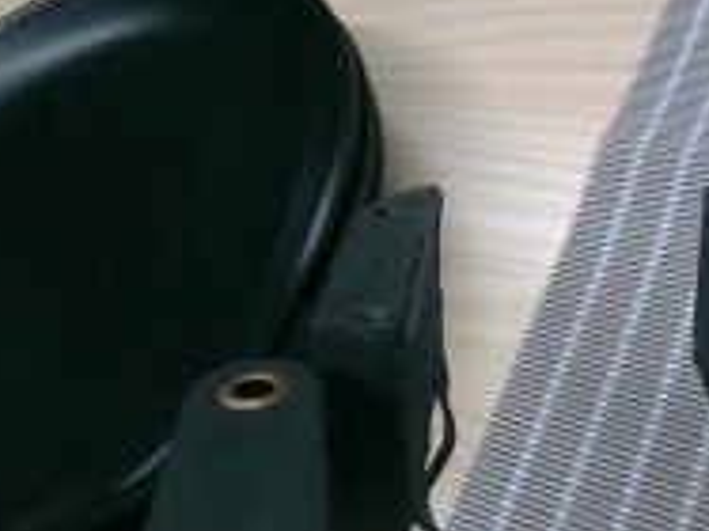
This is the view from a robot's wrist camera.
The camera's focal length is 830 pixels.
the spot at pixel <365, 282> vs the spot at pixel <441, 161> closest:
spot at pixel <365, 282>
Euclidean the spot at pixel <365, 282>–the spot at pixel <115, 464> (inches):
6.6
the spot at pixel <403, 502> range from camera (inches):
3.1
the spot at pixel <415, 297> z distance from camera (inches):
3.1
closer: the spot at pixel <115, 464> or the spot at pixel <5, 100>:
spot at pixel <115, 464>
